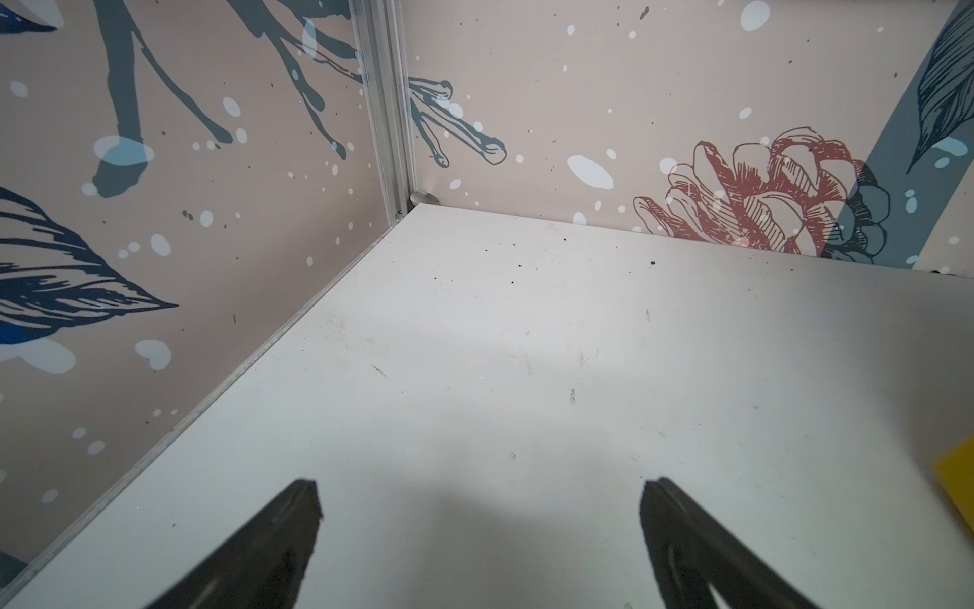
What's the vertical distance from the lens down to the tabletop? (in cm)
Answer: Approximately 20.3 centimetres.
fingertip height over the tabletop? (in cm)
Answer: Approximately 10.4 centimetres.
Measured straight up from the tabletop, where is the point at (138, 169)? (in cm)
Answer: Approximately 12.7 centimetres.
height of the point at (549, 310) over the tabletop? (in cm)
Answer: Approximately 0.0 centimetres.
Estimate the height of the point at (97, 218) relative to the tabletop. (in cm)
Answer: Approximately 10.9 centimetres.
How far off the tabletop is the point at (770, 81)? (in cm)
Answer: Approximately 14.6 centimetres.
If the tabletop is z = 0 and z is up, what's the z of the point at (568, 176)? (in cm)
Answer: Approximately 4.0 centimetres.
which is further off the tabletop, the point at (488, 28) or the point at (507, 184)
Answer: The point at (488, 28).
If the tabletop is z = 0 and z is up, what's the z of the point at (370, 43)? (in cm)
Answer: Approximately 17.7 centimetres.
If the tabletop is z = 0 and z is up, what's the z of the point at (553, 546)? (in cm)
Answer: Approximately 0.0 centimetres.
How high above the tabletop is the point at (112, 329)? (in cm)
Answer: Approximately 4.7 centimetres.
